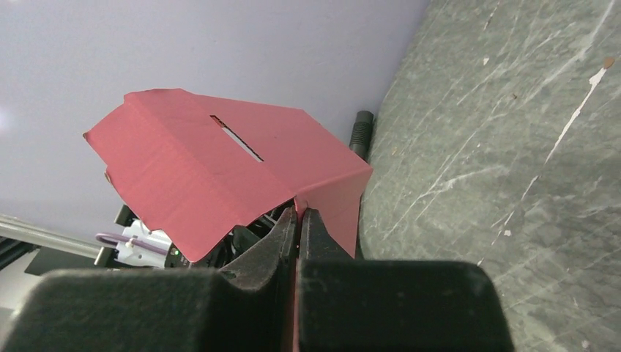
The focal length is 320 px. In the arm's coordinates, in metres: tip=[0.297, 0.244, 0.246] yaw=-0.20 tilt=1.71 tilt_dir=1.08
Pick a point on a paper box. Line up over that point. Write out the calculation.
Paper box: at (175, 179)
Where the gripper would land: (304, 214)
Gap right in the image ≈ -0.006 m
Gap up in the image ≈ 0.000 m
Image right, in the arm's axes = (cos(yaw), sin(yaw)) = (cos(-0.20), sin(-0.20)) = (0.980, -0.199)
Image up, in the arm's axes = (-sin(yaw), cos(yaw)) = (0.199, 0.980)
Move = gap right * image right + gap up * image up = -0.006 * (0.980, -0.199) + 0.000 * (0.199, 0.980) = (-0.006, 0.001) m
New position = tip + move = (0.297, 0.244) + (-0.006, 0.001) = (0.291, 0.245) m
Distance to move = sqrt((-0.006)^2 + 0.001^2) = 0.006 m
Lined up to begin with (within 0.02 m)? 0.006 < 0.02, so yes
